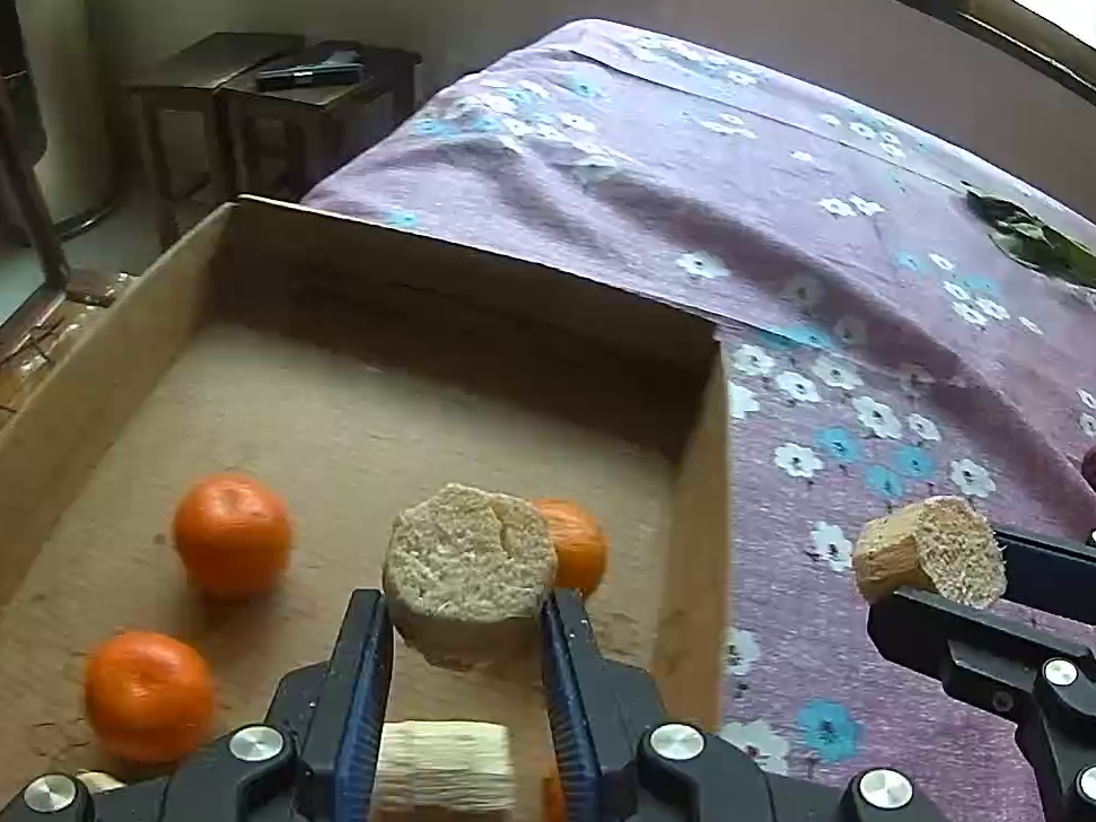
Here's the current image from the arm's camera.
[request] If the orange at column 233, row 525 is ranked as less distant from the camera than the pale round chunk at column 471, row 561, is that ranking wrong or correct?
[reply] wrong
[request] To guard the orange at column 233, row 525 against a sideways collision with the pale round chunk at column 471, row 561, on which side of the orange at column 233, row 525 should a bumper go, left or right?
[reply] right
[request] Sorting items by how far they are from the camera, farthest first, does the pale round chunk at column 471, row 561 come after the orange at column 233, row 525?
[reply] yes
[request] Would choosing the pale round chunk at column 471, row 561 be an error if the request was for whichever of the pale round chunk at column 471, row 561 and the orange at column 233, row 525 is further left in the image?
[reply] yes
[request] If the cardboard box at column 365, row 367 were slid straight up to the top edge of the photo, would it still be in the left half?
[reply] yes
